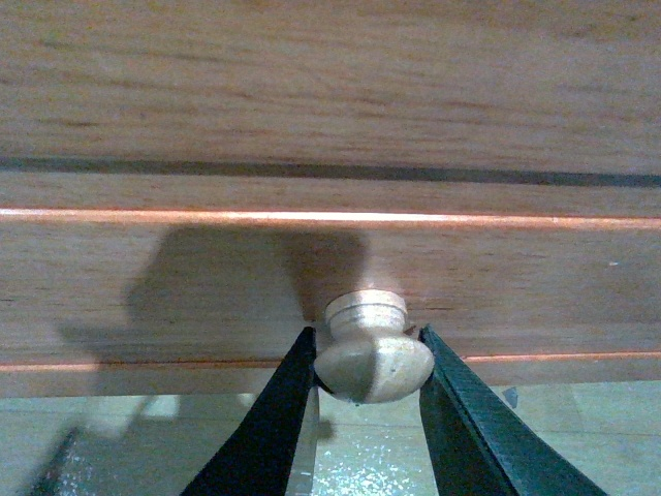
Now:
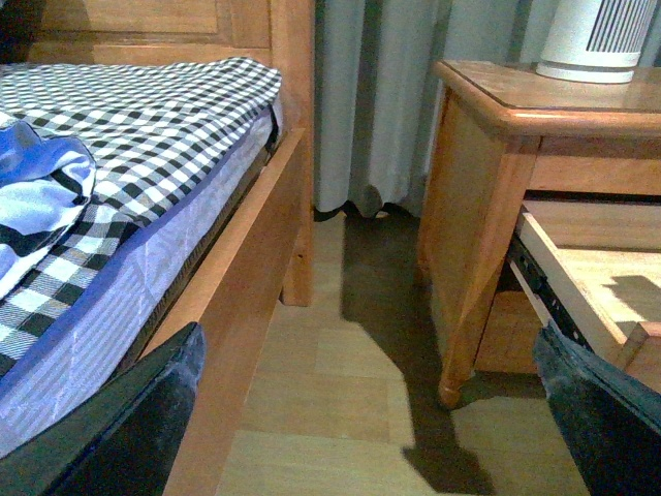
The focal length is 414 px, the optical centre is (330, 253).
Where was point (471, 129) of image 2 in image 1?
out of view
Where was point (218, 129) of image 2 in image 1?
out of view
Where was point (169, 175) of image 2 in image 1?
out of view
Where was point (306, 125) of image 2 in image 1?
out of view
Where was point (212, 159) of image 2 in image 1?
out of view
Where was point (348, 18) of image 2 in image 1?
out of view
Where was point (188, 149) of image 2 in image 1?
out of view
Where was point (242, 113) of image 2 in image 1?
out of view
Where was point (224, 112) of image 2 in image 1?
out of view
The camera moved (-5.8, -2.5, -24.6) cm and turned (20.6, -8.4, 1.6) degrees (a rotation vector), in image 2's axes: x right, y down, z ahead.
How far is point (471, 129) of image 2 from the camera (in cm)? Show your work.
Match in image 1: out of view, so can't triangulate
Depth by eye ≈ 55.1 cm
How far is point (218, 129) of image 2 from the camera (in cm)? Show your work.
Match in image 1: out of view, so can't triangulate
Depth by eye ≈ 38.4 cm
